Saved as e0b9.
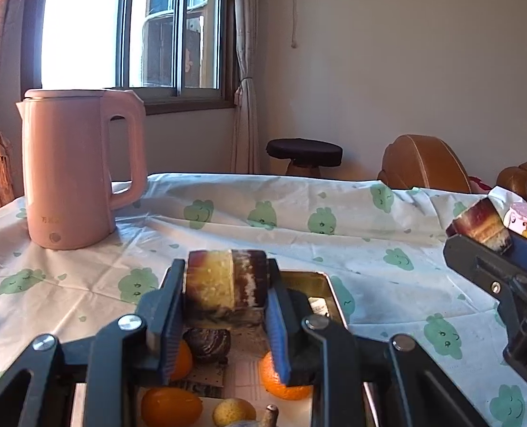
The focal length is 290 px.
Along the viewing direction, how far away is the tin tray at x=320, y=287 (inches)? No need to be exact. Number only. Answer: 10
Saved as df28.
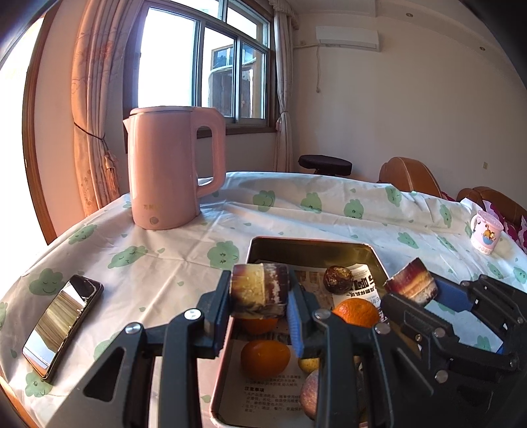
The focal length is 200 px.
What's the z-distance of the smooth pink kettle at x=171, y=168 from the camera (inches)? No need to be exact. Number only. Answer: 12
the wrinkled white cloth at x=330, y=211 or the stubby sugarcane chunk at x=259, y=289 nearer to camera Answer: stubby sugarcane chunk
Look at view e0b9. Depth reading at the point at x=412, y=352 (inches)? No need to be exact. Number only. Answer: 3
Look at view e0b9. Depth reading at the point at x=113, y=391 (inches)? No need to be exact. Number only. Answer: 2
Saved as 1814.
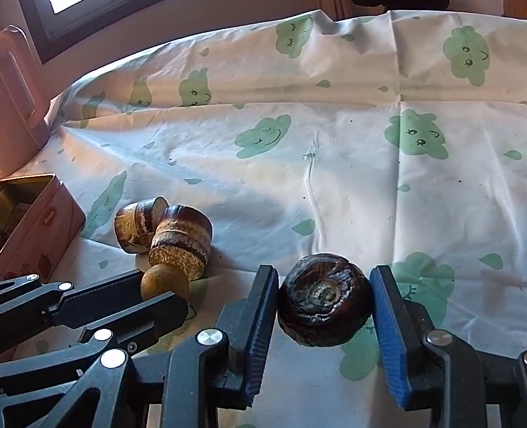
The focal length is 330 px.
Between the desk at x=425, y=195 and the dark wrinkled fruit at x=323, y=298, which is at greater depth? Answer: desk
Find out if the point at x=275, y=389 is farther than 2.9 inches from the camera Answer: Yes
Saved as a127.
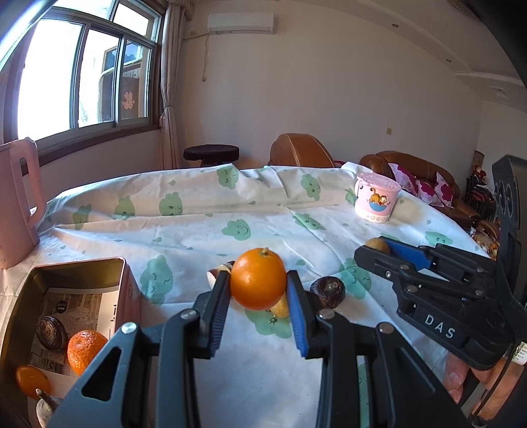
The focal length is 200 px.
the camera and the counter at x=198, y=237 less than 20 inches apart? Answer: Yes
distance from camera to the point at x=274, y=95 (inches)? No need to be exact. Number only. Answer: 79
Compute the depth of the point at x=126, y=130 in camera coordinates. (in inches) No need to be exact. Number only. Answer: 52
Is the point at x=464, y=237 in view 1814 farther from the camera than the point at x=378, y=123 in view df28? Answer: No
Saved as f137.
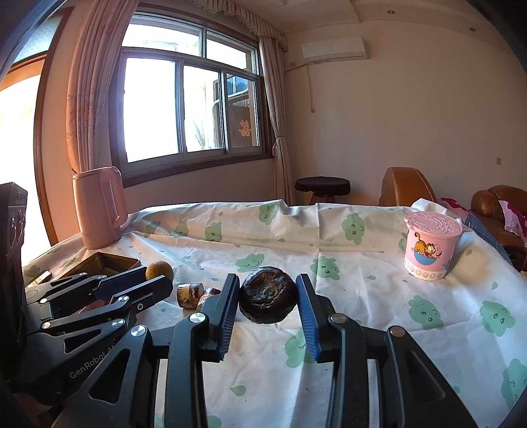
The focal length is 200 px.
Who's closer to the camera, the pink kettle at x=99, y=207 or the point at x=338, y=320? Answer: point at x=338, y=320
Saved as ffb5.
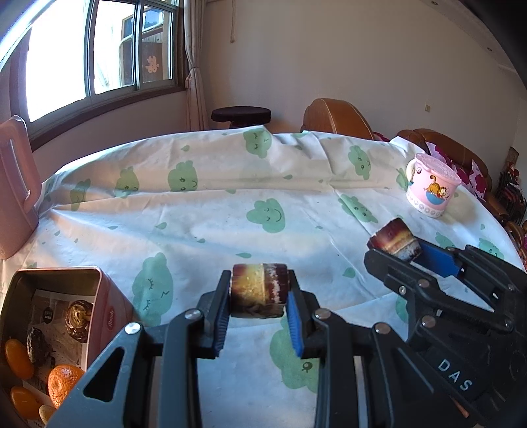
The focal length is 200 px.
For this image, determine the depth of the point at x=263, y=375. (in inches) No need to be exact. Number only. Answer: 4
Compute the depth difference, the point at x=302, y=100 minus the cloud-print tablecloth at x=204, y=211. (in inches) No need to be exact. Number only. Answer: 66
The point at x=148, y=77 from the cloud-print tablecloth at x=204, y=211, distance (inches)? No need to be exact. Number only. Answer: 75
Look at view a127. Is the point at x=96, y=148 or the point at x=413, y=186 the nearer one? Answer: point at x=96, y=148
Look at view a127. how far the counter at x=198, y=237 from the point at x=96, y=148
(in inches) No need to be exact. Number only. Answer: 55
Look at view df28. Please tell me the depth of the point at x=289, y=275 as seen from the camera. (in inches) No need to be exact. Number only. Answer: 4
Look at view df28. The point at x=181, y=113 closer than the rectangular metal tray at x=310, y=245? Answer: No
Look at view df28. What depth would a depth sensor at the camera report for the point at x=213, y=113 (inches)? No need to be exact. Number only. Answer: 12
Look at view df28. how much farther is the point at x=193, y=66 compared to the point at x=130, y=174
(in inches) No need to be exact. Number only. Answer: 30
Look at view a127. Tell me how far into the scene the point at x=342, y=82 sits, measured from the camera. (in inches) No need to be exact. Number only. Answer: 73
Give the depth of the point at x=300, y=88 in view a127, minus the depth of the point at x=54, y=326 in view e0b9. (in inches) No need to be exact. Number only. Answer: 69
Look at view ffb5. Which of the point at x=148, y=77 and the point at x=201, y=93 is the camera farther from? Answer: point at x=201, y=93
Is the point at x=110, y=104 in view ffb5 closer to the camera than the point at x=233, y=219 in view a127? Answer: No
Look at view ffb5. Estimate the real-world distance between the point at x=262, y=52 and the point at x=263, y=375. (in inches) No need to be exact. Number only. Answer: 98
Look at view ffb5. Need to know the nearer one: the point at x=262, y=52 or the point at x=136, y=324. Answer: point at x=136, y=324
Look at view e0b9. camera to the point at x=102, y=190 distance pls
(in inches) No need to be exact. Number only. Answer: 14
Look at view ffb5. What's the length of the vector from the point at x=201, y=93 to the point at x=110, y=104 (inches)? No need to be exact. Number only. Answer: 46
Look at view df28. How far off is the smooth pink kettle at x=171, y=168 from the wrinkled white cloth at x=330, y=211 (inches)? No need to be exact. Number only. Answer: 12
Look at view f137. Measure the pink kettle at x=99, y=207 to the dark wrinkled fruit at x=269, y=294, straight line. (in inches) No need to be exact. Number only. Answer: 21
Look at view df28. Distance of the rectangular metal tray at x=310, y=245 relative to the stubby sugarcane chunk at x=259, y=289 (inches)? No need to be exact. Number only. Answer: 6
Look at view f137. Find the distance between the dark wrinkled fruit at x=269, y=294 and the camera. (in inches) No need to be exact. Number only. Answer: 4
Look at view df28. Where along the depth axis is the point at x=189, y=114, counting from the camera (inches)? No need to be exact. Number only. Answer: 11
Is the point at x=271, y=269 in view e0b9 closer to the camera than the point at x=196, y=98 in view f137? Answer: Yes
